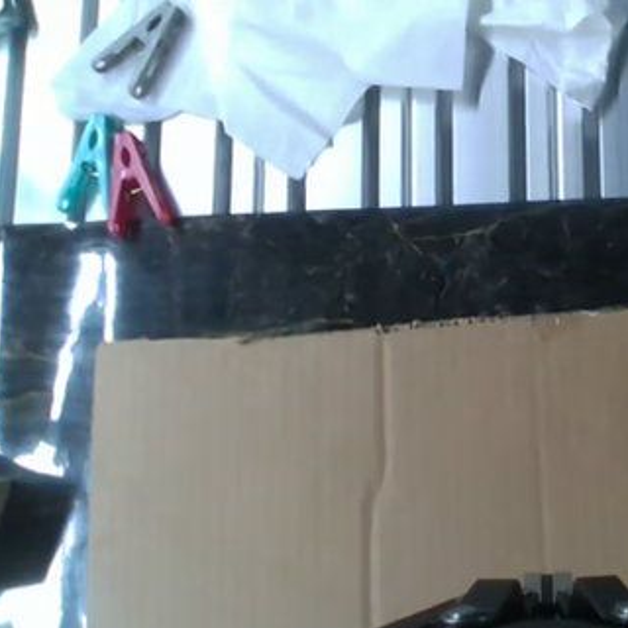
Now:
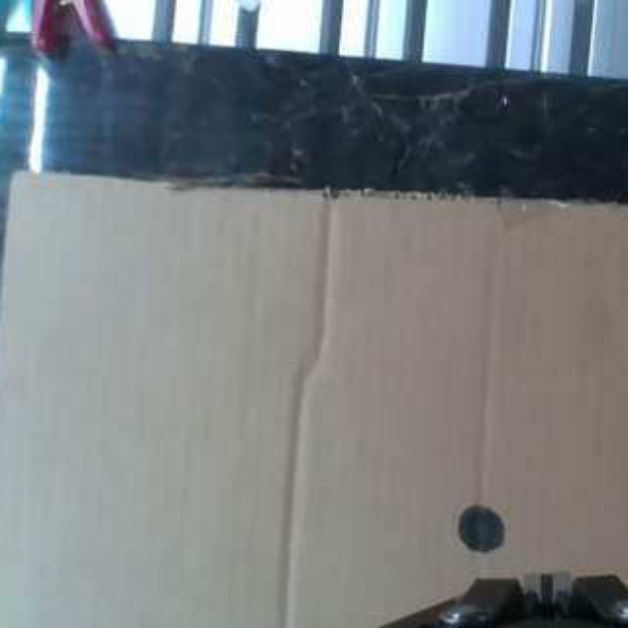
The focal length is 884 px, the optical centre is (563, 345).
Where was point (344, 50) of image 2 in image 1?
[383, 202]
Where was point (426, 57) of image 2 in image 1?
[456, 200]
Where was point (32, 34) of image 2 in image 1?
[108, 221]
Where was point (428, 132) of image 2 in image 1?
[464, 264]
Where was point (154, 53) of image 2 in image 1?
[215, 226]
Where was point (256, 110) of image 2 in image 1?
[309, 264]
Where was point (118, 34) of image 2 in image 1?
[183, 212]
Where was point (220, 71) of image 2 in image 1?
[275, 234]
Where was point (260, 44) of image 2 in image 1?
[309, 207]
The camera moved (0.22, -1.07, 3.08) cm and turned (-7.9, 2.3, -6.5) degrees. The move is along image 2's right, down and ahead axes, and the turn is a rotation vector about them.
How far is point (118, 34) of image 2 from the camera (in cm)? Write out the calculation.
Same point in image 1: (183, 212)
Lens distortion: small
Corrected for the turn = (183, 212) rotated by (7.9, -2.3, 6.5) degrees = (152, 33)
Disparity in x = 152 - 118 = 34 px
Pixels from centre = 152 - 563 = -411 px
Depth = (focal length · move right - pixels from centre · move ahead) / disparity = (884 · 0.22 - (-411) · 3.08) / 34 = (194.48 - (-1265.88)) / 34 = 1460.36 / 34 = 43.0 cm
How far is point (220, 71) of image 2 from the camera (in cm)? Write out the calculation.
Same point in image 1: (275, 234)
Lens distortion: small
Corrected for the turn = (275, 234) rotated by (7.9, -2.3, 6.5) degrees = (248, 69)
Disparity in x = 248 - 220 = 28 px
Pixels from centre = 248 - 563 = -315 px
Depth = (focal length · move right - pixels from centre · move ahead) / disparity = (884 · 0.22 - (-315) · 3.08) / 28 = (194.48 - (-970.2)) / 28 = 1164.68 / 28 = 41.6 cm
